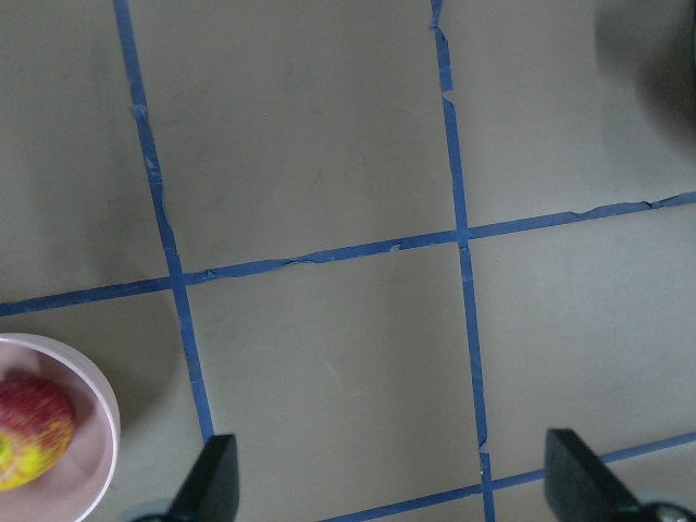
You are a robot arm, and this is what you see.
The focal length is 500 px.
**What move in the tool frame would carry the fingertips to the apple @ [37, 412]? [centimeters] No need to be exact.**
23 left, 7 down, 19 forward

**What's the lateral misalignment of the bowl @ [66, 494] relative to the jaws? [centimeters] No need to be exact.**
23 left

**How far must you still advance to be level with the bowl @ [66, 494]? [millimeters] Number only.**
209

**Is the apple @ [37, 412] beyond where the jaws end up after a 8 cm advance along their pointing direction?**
Yes.

